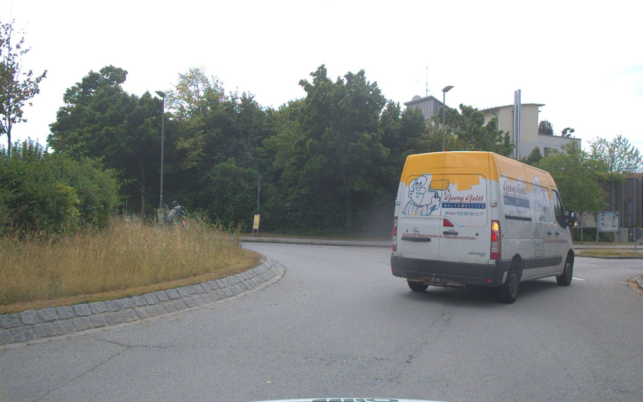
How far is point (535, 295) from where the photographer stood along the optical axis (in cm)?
1019

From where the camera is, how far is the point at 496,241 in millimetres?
8490

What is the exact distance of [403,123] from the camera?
32.8m

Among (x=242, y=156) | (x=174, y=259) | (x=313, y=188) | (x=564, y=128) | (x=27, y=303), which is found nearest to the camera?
(x=27, y=303)

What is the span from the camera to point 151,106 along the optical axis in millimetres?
35880

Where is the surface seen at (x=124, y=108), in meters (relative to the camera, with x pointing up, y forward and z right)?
(5.41, 34.48, -12.91)

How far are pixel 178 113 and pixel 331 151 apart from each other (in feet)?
34.0

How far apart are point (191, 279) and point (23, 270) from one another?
2364 mm

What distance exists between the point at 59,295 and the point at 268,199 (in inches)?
1069

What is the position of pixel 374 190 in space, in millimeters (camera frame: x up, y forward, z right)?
(404, 31749, 2813)

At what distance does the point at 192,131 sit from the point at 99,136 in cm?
652

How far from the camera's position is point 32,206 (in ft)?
34.8

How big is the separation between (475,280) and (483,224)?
854 mm

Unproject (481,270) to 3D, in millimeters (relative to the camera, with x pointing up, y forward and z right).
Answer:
(-1088, 8507, 2429)

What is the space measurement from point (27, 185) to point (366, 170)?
21.6 m

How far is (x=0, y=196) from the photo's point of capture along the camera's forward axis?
31.7 ft

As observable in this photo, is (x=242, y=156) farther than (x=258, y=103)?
No

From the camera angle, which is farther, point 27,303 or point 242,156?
point 242,156

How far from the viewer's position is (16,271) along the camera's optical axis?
670 cm

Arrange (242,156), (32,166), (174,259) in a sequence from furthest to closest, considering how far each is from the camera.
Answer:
(242,156) → (32,166) → (174,259)

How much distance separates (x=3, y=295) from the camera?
248 inches

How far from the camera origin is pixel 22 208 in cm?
1030

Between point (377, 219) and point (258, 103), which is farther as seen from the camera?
point (258, 103)
